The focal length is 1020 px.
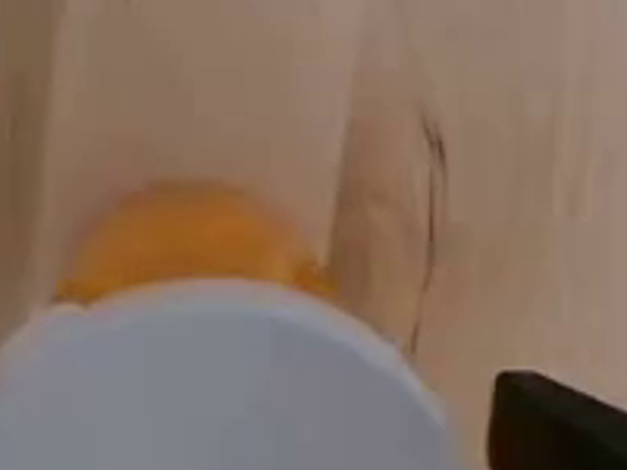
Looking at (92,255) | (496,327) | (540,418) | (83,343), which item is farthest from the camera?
(496,327)

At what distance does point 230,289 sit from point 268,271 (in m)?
0.05

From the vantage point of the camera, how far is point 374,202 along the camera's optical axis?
0.14 m

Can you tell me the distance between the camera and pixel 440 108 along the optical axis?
5.62 inches

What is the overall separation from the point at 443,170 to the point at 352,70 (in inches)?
0.75

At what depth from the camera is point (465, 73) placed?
0.14 meters

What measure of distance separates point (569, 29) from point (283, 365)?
8.1cm

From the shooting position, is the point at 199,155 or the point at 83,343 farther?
the point at 199,155

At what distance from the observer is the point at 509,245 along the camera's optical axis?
14.9 cm

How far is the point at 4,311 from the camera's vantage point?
0.14 m

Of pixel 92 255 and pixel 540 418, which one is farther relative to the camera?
pixel 92 255

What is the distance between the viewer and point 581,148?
0.15 meters

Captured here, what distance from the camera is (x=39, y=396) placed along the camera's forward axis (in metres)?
0.08

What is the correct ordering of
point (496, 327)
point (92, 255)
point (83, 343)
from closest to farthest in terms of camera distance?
1. point (83, 343)
2. point (92, 255)
3. point (496, 327)

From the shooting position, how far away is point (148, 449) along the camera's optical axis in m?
0.08

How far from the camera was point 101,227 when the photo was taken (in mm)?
137

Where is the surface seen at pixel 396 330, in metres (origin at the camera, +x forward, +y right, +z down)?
(0.150, 0.011, 0.014)

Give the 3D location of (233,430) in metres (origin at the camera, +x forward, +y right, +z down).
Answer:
(0.080, -0.007, 0.016)

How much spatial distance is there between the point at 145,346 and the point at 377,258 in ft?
0.24

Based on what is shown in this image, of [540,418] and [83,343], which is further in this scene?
[540,418]

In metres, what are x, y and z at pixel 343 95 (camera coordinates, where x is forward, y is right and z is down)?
(0.141, 0.003, -0.019)

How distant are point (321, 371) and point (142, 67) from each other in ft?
0.23

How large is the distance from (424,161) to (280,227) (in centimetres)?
2.2
